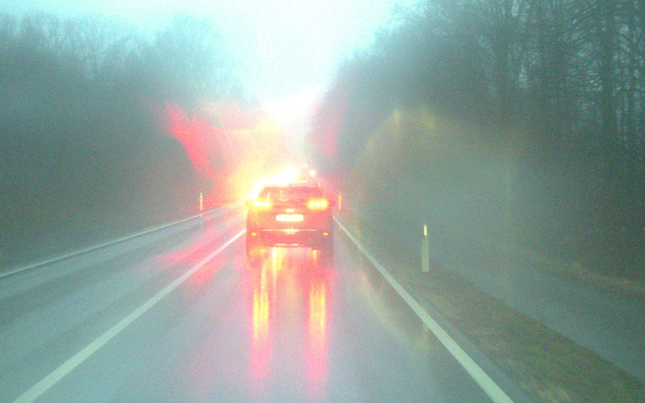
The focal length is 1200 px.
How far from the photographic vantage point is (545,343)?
11595 mm

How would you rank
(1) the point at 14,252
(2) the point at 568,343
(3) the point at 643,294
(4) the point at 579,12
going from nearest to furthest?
1. (2) the point at 568,343
2. (3) the point at 643,294
3. (1) the point at 14,252
4. (4) the point at 579,12

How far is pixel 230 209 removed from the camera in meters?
22.8

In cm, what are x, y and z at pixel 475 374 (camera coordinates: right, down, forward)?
(127, 142, 990)

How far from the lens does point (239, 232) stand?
74.3 feet

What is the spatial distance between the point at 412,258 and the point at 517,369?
11005mm

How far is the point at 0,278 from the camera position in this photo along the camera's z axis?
835 inches

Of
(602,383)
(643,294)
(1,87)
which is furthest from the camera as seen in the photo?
(1,87)

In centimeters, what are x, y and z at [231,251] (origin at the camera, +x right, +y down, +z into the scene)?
(-172, 94, 2268)

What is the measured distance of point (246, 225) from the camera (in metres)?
22.7

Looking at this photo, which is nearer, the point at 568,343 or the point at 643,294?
the point at 568,343

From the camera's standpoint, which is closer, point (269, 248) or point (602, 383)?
point (602, 383)

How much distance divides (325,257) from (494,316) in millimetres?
9136

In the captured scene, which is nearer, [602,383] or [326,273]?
[602,383]

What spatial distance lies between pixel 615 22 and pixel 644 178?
4.49m

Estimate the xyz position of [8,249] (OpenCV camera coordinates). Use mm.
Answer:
(-5551, 844, 21165)

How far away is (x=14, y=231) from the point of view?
21135mm

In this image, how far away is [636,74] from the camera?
1267 inches

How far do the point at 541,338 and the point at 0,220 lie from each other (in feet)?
38.2

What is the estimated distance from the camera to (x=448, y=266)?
21.1 m

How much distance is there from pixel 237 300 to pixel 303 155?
3008 mm

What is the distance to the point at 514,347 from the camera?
11.4 m

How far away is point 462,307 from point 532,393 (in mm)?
6216
